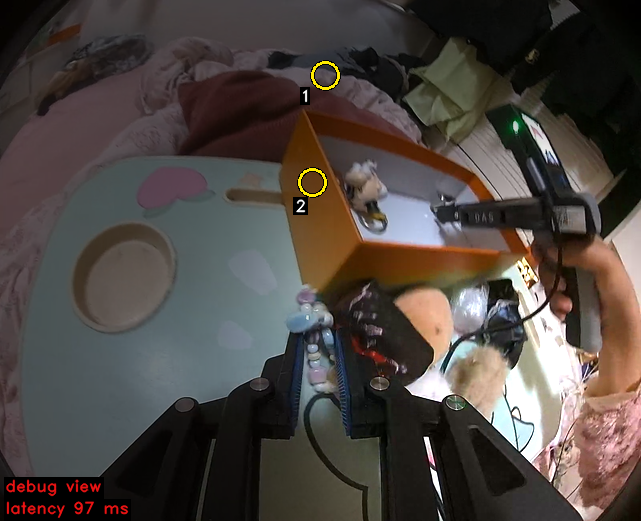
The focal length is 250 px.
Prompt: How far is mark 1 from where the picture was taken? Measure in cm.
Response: Maybe 42.6 cm.

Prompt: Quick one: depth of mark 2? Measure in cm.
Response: Close to 13.9 cm.

